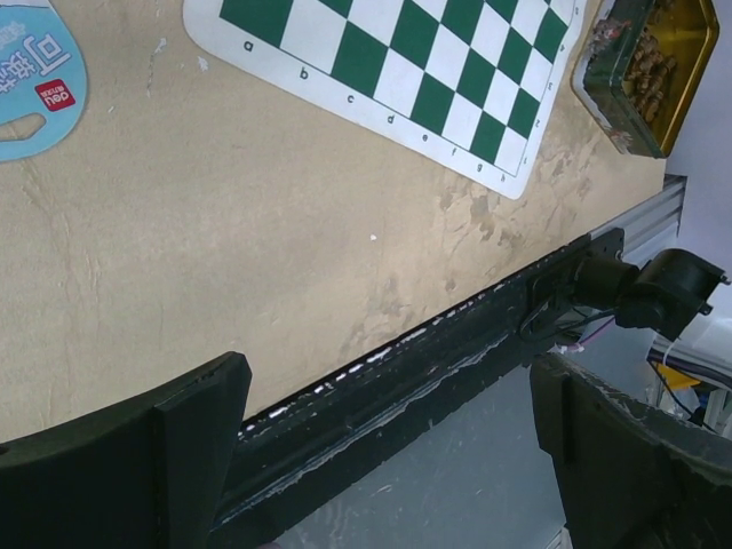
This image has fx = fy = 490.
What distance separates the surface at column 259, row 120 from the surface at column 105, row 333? 15cm
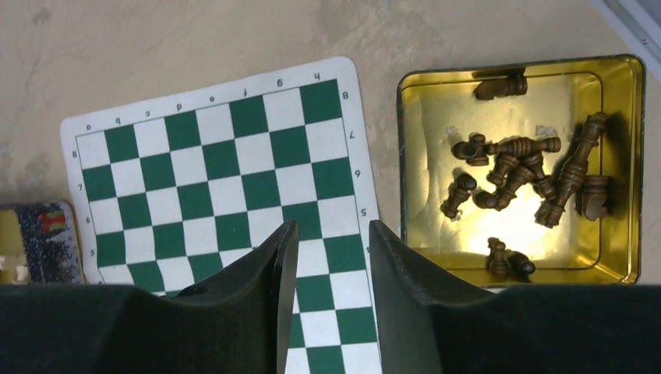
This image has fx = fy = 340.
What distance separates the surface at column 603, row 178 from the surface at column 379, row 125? 19cm
